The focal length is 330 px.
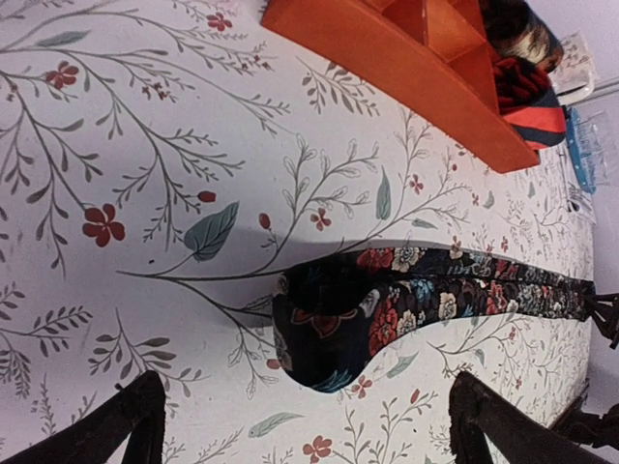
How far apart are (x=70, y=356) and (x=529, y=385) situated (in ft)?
1.493

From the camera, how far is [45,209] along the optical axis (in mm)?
108

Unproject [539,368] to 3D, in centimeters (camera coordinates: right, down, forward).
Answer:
(30.7, 18.6, 33.3)

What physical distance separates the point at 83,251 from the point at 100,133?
0.172 ft

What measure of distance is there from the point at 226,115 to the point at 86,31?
8.9cm

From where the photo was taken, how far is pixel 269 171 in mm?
165

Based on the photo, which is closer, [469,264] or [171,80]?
[171,80]

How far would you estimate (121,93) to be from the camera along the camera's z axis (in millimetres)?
129

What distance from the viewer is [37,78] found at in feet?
0.351

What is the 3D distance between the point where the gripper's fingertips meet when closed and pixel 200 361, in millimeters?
65

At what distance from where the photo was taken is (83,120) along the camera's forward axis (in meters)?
0.119

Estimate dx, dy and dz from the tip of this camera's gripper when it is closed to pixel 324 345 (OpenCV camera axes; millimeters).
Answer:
(6, -8, 23)

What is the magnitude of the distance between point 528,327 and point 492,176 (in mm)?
184

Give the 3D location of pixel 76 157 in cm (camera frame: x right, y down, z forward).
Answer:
(-10.0, -3.1, 11.7)

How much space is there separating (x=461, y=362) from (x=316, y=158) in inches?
7.90

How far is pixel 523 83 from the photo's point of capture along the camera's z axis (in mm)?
227

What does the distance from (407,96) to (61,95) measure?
0.213 meters

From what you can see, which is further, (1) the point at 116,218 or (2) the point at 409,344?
(2) the point at 409,344

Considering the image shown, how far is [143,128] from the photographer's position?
0.440 ft

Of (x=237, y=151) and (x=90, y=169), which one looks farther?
(x=237, y=151)

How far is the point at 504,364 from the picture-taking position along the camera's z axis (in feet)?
0.907

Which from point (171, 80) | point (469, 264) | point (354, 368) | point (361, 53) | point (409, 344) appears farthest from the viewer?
point (469, 264)

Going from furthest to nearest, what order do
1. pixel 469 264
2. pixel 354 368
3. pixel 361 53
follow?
pixel 469 264
pixel 361 53
pixel 354 368

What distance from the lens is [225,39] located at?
160mm

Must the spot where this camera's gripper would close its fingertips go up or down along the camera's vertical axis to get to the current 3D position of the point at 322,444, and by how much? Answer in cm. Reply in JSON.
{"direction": "down", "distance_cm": 7.3}

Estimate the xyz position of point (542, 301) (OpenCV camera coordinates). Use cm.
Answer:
(28.1, 8.8, 31.8)

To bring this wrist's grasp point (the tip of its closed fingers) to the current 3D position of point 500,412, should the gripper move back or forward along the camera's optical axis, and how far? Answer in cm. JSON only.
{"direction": "back", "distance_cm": 2.9}
